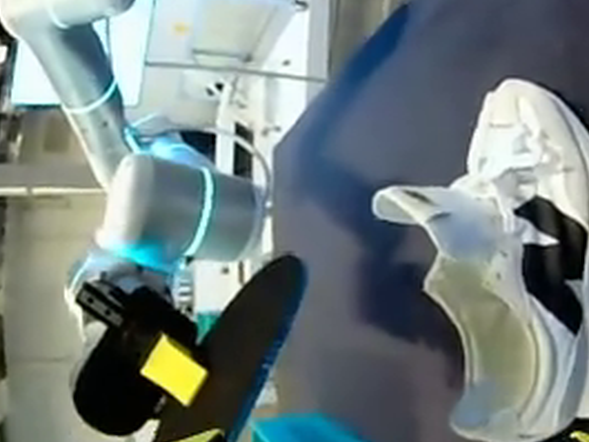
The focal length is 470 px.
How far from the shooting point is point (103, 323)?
30.6cm

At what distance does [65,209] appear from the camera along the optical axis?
6500mm

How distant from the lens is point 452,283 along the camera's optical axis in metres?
0.33

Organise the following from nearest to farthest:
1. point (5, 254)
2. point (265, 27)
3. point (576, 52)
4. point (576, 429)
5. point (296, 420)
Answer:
point (576, 429) < point (576, 52) < point (296, 420) < point (265, 27) < point (5, 254)

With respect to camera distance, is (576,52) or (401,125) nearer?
(576,52)

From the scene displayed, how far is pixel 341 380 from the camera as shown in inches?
29.86

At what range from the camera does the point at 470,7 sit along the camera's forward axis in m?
0.47

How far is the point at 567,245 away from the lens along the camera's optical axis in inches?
11.07

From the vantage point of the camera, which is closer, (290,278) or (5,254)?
(290,278)

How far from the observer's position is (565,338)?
0.865ft

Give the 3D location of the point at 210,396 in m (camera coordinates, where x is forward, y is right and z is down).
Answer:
(0.224, -0.045, 0.086)

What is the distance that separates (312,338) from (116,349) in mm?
623

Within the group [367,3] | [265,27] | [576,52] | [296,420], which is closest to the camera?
[576,52]

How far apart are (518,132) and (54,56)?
0.57 meters

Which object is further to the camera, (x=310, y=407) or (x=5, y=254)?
(x=5, y=254)

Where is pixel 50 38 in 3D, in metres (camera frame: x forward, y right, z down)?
(0.521, -0.328, -0.237)

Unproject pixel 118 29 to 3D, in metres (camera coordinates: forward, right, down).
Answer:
(1.941, -0.841, -0.873)

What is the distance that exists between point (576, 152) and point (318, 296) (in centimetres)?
62.8

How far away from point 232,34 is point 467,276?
3947mm

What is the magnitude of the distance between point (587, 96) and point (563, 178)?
9.0 centimetres

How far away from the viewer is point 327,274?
83.6 centimetres

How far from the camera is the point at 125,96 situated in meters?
2.00

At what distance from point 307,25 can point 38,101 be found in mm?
1868
